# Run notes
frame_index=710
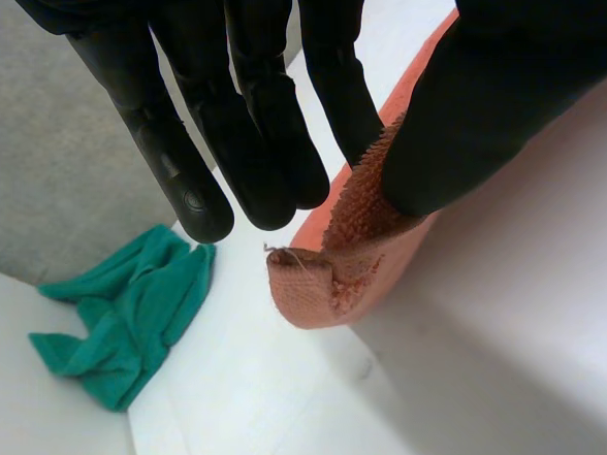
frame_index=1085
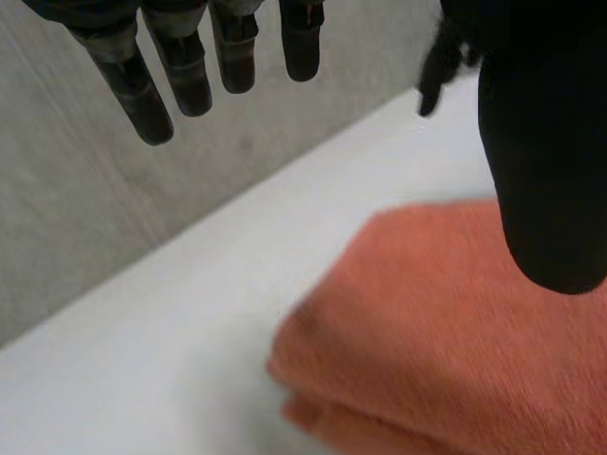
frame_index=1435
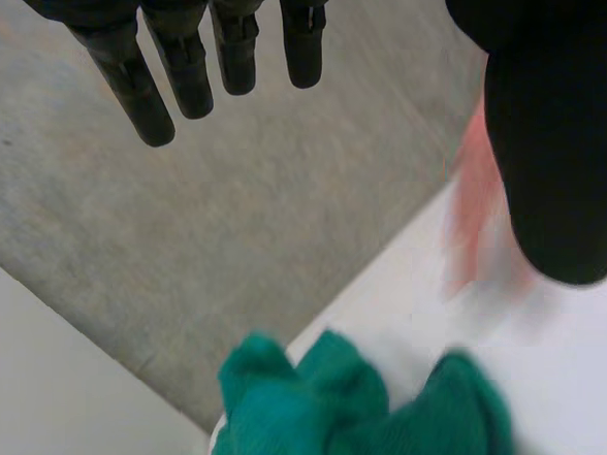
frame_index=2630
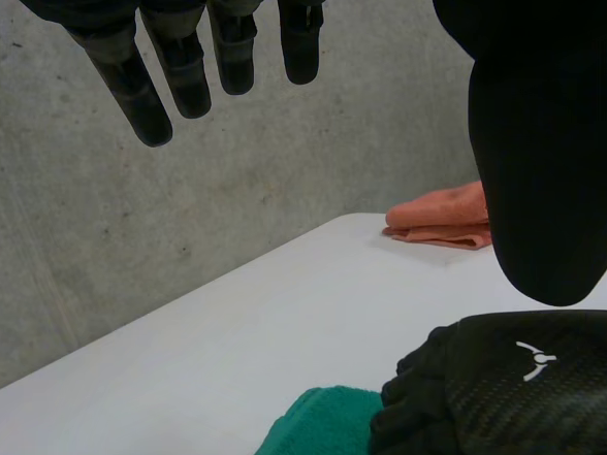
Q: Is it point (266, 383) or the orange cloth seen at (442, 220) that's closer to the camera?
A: point (266, 383)
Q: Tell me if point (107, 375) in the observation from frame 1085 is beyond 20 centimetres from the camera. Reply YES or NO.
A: YES
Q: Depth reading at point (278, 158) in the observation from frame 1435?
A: 59 centimetres
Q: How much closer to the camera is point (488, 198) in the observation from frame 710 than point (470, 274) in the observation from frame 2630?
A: 23 centimetres
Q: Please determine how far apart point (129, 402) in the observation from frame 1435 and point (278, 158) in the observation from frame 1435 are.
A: 38 centimetres
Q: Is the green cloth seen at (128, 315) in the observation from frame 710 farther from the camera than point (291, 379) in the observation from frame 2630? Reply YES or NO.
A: YES
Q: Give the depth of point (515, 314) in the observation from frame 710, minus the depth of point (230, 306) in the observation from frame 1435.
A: -35 centimetres
